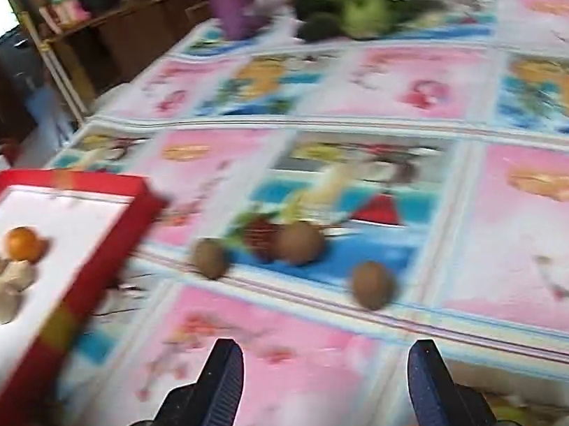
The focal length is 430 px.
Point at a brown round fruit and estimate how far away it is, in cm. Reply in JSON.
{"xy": [370, 281], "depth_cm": 18.8}
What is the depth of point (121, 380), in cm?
20.5
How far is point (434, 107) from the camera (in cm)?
29.6
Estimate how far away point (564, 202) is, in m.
0.209
